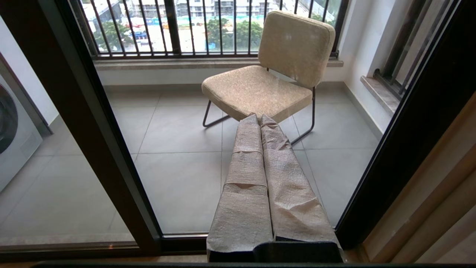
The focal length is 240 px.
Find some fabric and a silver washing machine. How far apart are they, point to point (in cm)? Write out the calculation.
Fabric: at (298, 38), depth ≈ 151.5 cm
Silver washing machine: at (20, 138), depth ≈ 151.4 cm
Offset in the image plane ≈ 188.4 cm
Depth offset = 151.5 - 151.4 = 0.1 cm
Total distance = √(offset in the image plane² + depth offset²) = √(188.4² + 0.1²) = 188.4 cm
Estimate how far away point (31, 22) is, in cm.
45.4
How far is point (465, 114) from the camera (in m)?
0.569
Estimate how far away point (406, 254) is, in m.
0.823
